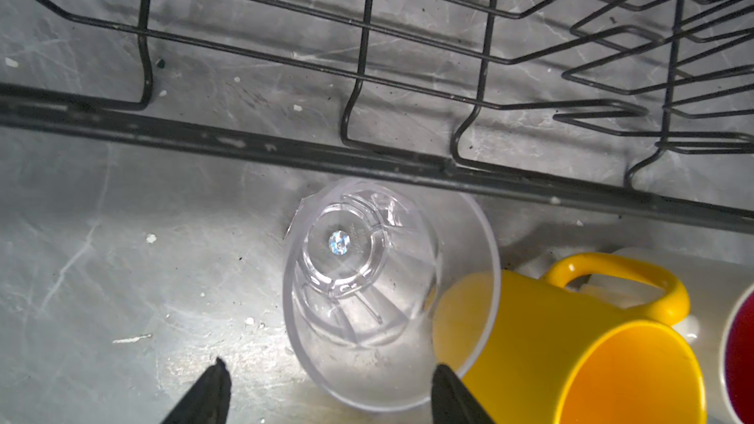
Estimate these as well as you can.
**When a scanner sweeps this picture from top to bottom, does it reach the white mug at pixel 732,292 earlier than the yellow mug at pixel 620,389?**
Yes.

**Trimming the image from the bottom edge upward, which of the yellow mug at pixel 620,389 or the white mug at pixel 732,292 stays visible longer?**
The white mug.

